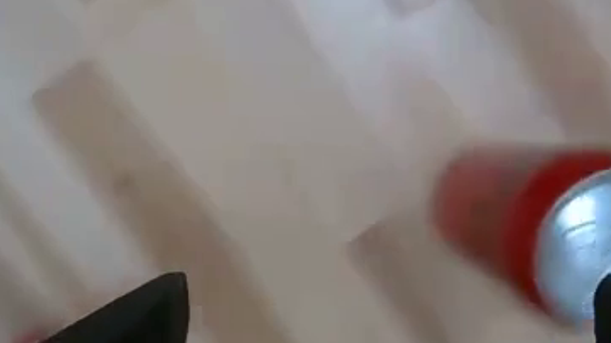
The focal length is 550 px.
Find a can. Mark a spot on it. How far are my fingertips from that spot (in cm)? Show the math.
Where the fingertips would meet: pixel (396, 300), depth ≈ 10.9 cm
Can: pixel (562, 218), depth ≈ 16.8 cm
Ahead = object depth − fingertip depth = 16.8 − 10.9 = 5.9 cm
Right of the fingertips ≈ 5.7 cm
Down from the fingertips ≈ -1.5 cm
Straight-line distance = √(ahead² + right² + down²) = √(5.9² + 5.7² + (-1.5)²) = 8.3 cm
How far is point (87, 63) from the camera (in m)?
0.27
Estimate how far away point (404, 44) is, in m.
0.28
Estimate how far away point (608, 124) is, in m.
0.29
